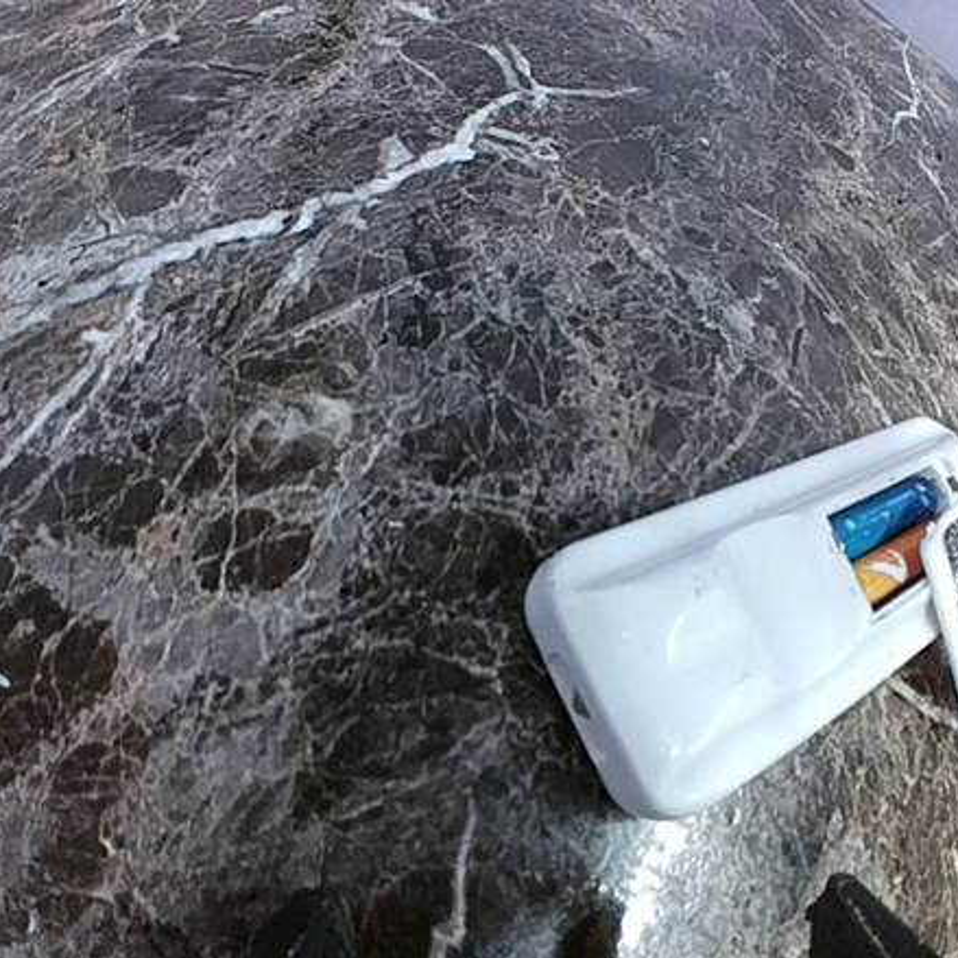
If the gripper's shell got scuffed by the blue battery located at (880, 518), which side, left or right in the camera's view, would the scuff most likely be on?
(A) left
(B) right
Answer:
(B) right
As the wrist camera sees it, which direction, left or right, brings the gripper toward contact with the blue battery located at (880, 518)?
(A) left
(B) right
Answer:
(B) right
